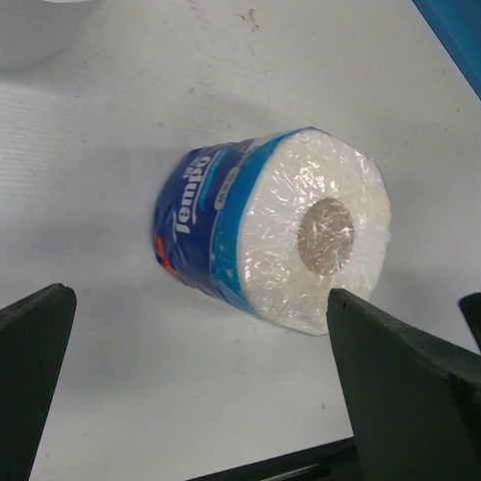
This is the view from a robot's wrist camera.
Along the approach direction, how far must the gripper still advance to reach the blue-and-white plastic-wrapped paper towel roll (millimeters)? Digits only. Answer: 63
Left or right of the gripper: the blue-and-white plastic-wrapped paper towel roll? Answer: right
